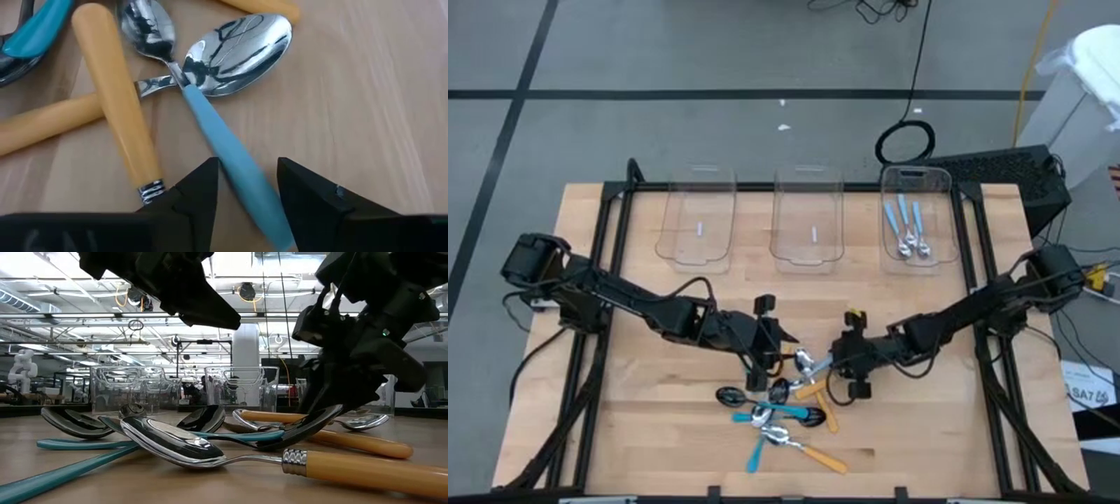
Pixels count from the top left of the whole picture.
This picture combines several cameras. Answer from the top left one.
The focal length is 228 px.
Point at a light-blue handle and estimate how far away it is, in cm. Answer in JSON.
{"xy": [234, 157], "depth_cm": 10.4}
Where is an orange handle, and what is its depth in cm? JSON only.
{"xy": [115, 91], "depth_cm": 10.2}
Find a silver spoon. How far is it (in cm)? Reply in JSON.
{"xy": [240, 48], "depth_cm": 11.4}
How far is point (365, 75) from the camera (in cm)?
13.5
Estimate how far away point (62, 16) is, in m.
0.129
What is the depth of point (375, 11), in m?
0.152
